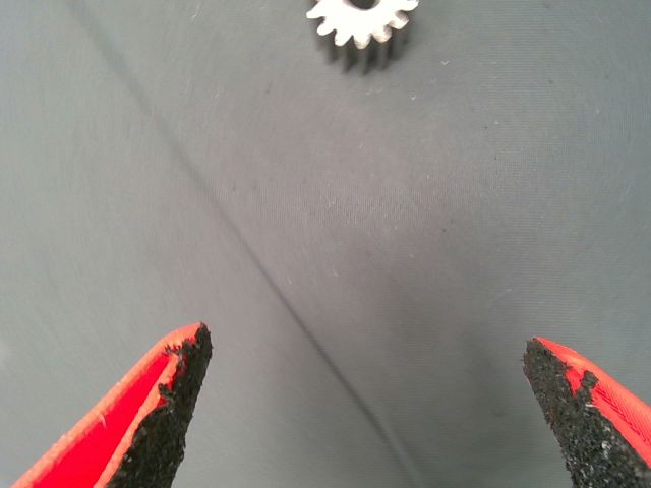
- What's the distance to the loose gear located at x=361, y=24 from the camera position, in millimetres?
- 152 mm
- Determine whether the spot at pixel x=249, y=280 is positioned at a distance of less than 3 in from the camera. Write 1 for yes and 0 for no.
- 0
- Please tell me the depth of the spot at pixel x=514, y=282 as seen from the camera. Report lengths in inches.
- 6.6 in
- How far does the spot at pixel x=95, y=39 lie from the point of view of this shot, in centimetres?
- 18.0 cm
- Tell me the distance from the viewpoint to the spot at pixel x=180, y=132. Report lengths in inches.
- 7.0 in
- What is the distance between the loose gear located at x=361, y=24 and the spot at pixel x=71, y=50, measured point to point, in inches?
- 5.3 in
